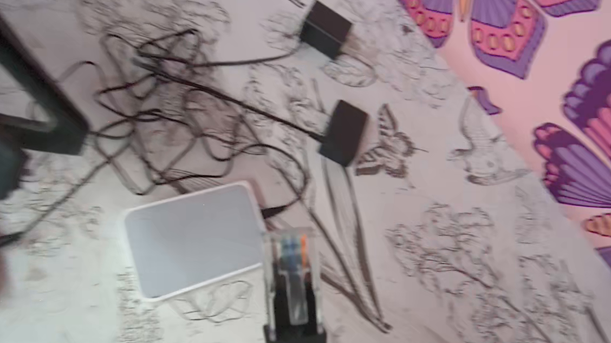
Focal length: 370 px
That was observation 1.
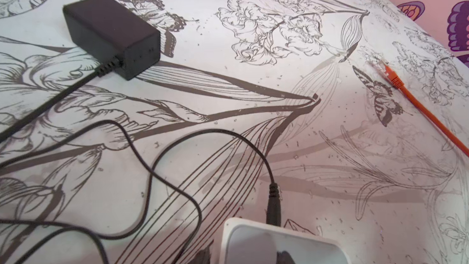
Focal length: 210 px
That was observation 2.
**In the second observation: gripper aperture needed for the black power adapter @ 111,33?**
3.9 cm.

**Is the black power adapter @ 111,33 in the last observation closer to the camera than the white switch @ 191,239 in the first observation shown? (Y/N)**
Y.

